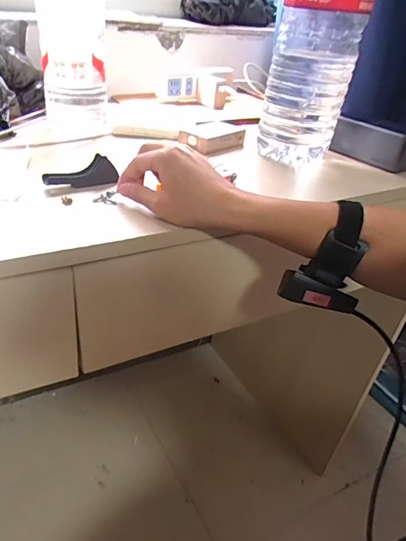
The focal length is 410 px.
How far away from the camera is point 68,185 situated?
0.448 m

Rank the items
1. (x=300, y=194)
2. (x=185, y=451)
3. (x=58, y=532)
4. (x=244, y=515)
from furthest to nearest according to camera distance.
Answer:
(x=185, y=451) > (x=244, y=515) > (x=58, y=532) > (x=300, y=194)

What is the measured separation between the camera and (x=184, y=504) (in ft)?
3.057

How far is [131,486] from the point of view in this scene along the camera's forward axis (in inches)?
37.17

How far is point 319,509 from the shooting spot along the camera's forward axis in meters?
0.961

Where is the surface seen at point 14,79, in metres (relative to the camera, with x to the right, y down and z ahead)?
(-0.302, -0.298, 0.640)

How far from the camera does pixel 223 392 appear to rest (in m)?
1.219

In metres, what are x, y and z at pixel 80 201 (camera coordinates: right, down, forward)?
(-0.133, -0.071, 0.427)

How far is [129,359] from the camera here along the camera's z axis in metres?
0.450

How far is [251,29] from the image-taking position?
94.4 centimetres

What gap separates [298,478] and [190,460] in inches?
10.47

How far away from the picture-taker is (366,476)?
1.090 m

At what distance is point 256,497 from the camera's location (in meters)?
0.950

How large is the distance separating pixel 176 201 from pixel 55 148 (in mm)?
284

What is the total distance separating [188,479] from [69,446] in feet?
1.014

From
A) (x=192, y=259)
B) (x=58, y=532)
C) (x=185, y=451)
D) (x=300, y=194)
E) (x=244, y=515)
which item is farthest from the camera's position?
(x=185, y=451)

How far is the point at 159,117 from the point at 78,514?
0.869m

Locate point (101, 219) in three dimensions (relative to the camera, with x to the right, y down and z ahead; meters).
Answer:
(-0.107, -0.051, 0.417)

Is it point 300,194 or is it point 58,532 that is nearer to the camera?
point 300,194

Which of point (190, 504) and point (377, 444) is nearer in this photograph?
point (190, 504)

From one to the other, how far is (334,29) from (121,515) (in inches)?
38.62

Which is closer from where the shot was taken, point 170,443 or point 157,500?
point 157,500

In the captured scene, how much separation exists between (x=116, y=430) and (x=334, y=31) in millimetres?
959
